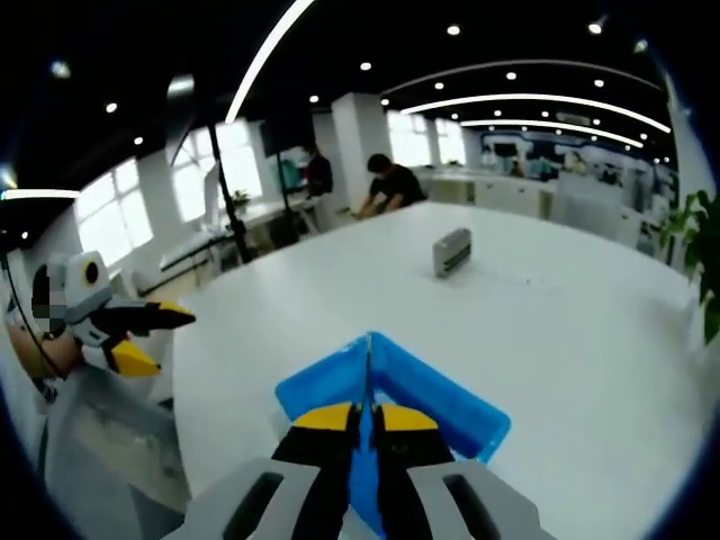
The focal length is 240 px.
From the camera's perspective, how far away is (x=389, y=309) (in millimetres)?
374

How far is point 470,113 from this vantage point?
422.6 centimetres

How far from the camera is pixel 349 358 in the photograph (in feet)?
0.775

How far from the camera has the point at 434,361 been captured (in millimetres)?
265

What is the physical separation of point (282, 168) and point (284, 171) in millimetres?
39

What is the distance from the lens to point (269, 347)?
33.3 cm

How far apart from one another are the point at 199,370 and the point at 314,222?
2.081m

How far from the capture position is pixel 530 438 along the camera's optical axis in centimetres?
14.9

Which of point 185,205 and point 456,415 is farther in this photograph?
point 185,205

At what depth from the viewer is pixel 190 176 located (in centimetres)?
268.3

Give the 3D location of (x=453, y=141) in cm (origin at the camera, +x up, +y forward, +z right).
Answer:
(388.8, 508.7, 239.3)

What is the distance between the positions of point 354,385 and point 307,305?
0.210 m

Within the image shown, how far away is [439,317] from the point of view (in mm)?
336

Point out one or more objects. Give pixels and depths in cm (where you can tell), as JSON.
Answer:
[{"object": "thin tweezers", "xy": [368, 365]}, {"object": "container", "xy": [439, 394], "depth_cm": 18.6}]

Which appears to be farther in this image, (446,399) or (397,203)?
(397,203)

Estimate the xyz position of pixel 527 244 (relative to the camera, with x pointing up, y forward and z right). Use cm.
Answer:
(11.8, 52.3, 43.9)

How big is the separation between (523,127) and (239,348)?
6437 millimetres

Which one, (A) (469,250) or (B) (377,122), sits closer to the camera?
(A) (469,250)
